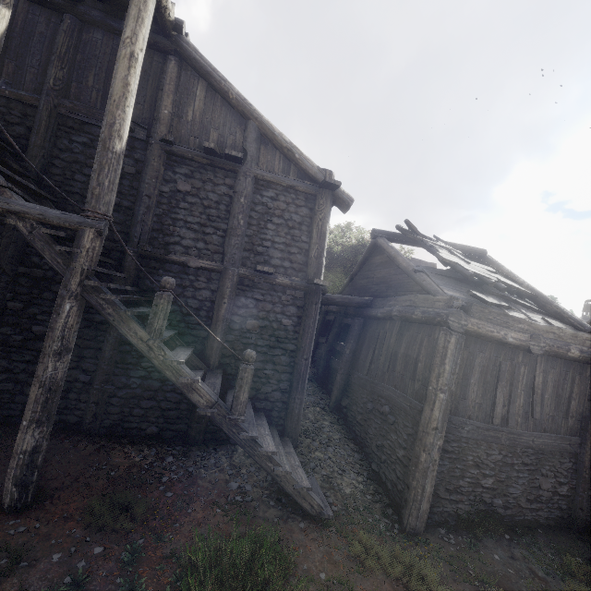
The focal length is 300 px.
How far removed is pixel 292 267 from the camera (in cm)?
862

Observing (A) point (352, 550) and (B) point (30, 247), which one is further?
(B) point (30, 247)

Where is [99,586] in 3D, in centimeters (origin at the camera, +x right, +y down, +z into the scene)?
(-277, 412, 418)

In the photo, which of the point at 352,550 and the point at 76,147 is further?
the point at 76,147

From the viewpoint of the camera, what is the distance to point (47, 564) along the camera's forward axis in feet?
14.1

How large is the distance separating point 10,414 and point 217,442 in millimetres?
4832

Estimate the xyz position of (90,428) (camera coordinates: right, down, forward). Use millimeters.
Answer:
(-4984, 3214, 7168)

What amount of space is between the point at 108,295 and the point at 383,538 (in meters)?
7.34

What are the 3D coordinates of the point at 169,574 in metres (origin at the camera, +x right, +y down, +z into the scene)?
(-1.95, 4.32, 4.57)

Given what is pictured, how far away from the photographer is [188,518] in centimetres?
566

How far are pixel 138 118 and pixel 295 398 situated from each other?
8684mm

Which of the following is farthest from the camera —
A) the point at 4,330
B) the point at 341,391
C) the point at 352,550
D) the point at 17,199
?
the point at 341,391

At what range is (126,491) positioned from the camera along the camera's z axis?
5.68 metres

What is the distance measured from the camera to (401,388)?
8297mm

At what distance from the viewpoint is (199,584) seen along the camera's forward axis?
161 inches

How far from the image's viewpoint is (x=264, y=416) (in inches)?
315

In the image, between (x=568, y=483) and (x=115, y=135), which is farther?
(x=568, y=483)

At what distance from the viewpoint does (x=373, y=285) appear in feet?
39.3

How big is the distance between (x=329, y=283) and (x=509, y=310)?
17.2 ft

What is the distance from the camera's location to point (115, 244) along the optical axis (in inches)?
297

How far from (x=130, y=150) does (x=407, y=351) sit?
926 cm

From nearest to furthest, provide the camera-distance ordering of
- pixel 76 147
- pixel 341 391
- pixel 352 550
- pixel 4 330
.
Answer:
pixel 352 550
pixel 4 330
pixel 76 147
pixel 341 391

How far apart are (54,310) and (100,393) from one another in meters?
2.97
